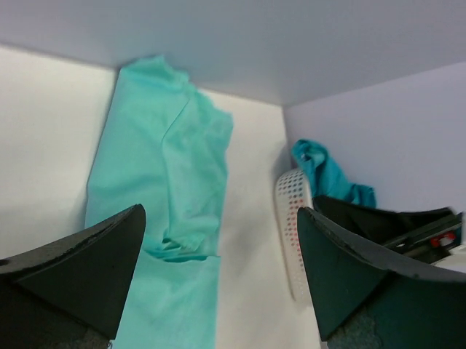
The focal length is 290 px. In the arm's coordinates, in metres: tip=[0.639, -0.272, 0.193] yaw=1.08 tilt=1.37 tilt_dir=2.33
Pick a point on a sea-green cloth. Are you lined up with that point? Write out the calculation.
Sea-green cloth: at (165, 138)
Where the gripper would land, going straight down: (56, 229)
Gap right in the image ≈ 0.084 m
Gap up in the image ≈ 0.111 m
Image right, in the arm's axes = (cos(yaw), sin(yaw)) = (cos(1.08), sin(1.08)) = (0.471, 0.882)
Image up, in the arm's axes = (-sin(yaw), cos(yaw)) = (-0.882, 0.471)
Move = gap right × image right + gap up × image up = 0.084 × (0.471, 0.882) + 0.111 × (-0.882, 0.471) = (-0.058, 0.126) m
Goal = tip + move = (0.639, -0.272) + (-0.058, 0.126) = (0.581, -0.146) m
Distance to move = √((-0.058)² + 0.126²) = 0.139 m
Lined up (within 0.02 m)? 0.139 ≥ 0.02, so no
